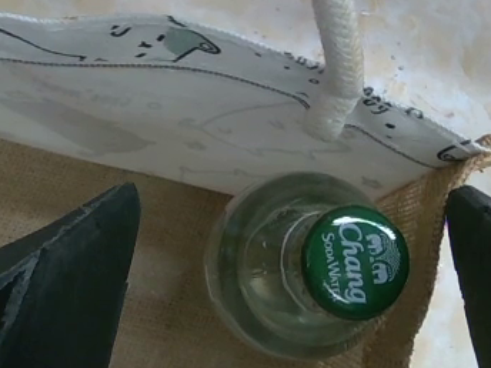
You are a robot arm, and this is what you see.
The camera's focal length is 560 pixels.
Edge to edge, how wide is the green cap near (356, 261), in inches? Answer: 1.0 in
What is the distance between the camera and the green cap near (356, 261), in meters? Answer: 0.130 m
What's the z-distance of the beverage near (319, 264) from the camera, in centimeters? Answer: 12.9 cm
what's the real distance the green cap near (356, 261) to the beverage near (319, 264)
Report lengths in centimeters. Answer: 0.9 cm
